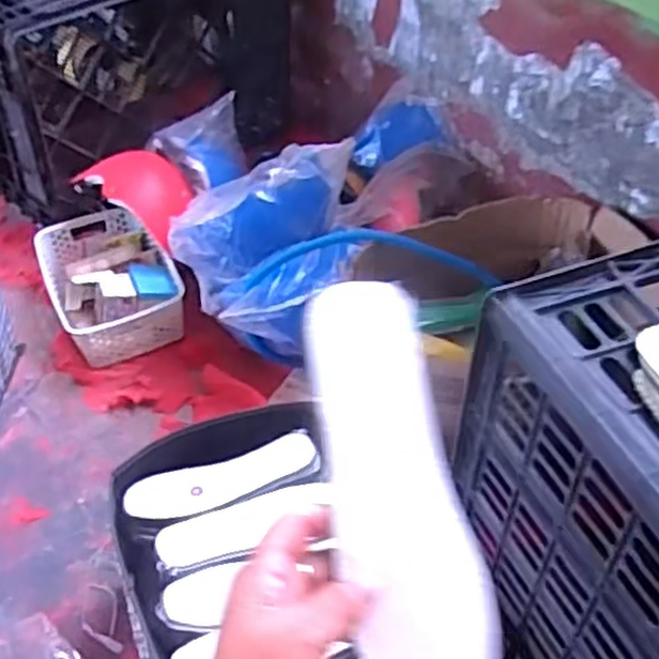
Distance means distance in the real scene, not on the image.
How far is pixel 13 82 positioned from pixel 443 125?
70.4 cm

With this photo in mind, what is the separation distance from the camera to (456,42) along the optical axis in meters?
1.25

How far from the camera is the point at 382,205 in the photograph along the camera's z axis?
45.75 inches

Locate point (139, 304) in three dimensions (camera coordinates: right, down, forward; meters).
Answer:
(-0.301, -0.040, 1.216)

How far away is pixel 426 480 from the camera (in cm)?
40.1

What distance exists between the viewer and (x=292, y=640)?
33.4cm

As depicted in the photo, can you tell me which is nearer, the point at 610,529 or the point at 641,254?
the point at 610,529

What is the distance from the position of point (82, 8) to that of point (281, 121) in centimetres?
56.0

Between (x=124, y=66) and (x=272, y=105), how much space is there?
1.323ft

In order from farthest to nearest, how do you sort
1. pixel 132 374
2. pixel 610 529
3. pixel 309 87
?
pixel 309 87 > pixel 132 374 > pixel 610 529

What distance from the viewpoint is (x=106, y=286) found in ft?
3.96

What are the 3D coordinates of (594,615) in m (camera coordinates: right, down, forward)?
(0.207, 0.224, 0.613)

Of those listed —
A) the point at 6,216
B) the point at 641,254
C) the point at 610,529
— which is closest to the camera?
the point at 610,529

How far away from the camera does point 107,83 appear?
1.35 metres

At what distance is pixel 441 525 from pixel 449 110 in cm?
103.0

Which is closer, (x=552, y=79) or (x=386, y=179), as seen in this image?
(x=552, y=79)

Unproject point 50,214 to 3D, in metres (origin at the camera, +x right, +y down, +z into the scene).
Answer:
(-0.502, -0.207, 1.377)

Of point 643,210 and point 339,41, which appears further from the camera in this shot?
point 339,41

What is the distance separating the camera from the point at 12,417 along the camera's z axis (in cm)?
112.7

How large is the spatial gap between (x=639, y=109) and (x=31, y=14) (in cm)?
87.9

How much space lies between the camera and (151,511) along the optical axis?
83.6 centimetres

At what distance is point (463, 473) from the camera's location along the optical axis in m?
0.76

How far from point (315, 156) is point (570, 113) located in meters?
0.35
